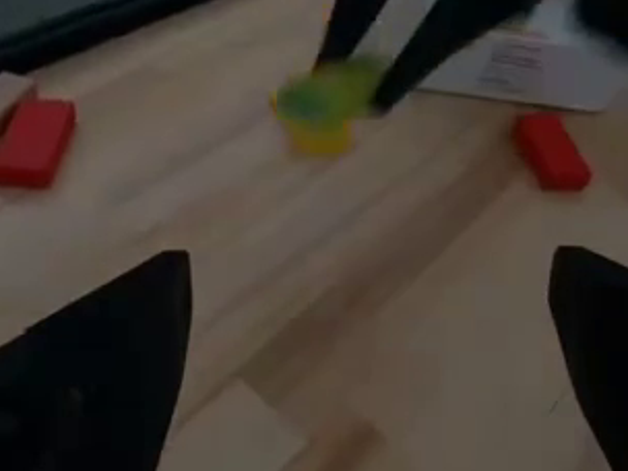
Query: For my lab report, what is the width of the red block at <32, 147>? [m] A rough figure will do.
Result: 0.03 meters
